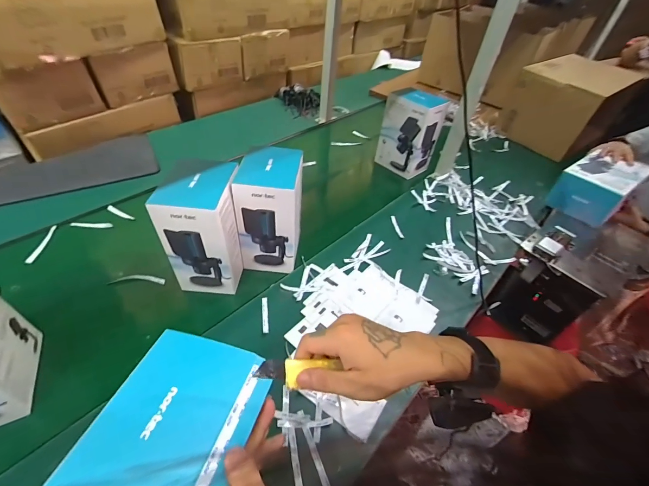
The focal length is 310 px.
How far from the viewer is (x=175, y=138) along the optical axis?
45.17 inches

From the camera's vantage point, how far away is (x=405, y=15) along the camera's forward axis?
189.2 centimetres

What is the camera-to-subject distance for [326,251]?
753 millimetres

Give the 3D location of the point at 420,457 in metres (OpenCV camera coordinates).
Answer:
(0.325, 0.728, 1.050)

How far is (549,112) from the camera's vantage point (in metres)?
1.075

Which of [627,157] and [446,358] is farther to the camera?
[627,157]

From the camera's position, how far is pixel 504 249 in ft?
2.638

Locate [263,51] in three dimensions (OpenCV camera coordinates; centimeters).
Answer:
(-25.8, -81.6, 132.0)

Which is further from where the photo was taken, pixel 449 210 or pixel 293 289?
pixel 449 210

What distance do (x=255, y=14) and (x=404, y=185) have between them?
3.022 feet

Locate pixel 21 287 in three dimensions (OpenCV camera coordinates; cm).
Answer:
(-62.9, 9.3, 64.4)

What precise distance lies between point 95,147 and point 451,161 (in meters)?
1.262

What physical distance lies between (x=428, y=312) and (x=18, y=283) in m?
0.861

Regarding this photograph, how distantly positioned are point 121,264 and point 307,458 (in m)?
0.616

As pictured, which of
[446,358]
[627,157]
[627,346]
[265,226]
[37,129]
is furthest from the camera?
[627,346]

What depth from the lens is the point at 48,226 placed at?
0.750m

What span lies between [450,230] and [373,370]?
0.656 metres

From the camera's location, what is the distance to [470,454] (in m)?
1.077

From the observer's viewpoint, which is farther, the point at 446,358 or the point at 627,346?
the point at 627,346

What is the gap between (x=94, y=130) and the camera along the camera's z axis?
1.094 metres

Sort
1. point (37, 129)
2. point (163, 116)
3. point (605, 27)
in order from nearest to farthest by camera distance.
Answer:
point (37, 129) < point (163, 116) < point (605, 27)

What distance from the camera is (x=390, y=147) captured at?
102.6cm

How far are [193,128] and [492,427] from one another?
1.586 meters
